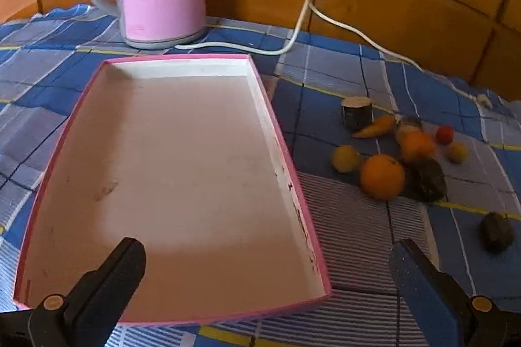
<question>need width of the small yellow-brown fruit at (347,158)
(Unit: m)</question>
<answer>I'd estimate 0.026 m.</answer>
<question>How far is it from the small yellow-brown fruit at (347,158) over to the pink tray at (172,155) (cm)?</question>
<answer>About 15.4 cm.</answer>
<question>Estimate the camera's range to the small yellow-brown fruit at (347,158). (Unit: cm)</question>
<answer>It's 25.6 cm away.</answer>
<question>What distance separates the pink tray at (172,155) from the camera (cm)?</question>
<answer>Approximately 24.6 cm.</answer>
